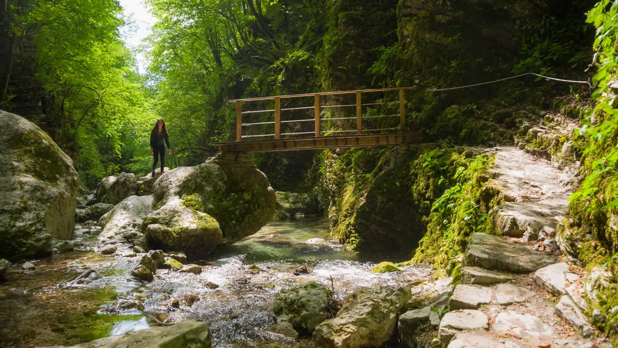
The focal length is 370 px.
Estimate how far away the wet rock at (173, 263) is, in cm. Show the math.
Endpoints: (164, 258), (182, 268)
Real size ≈ 42.1 cm
Apparent size = √((182 − 164)² + (268 − 258)²) = 21 px
Depth = focal length × real size / apparent size = 370 × 42.1 / 21 = 741.8 cm
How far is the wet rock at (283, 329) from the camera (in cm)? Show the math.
Endpoints: (272, 326), (298, 335)
Real size ≈ 34.6 cm
Apparent size = √((298 − 272)² + (335 − 326)²) = 28 px
Depth = focal length × real size / apparent size = 370 × 34.6 / 28 = 457.2 cm
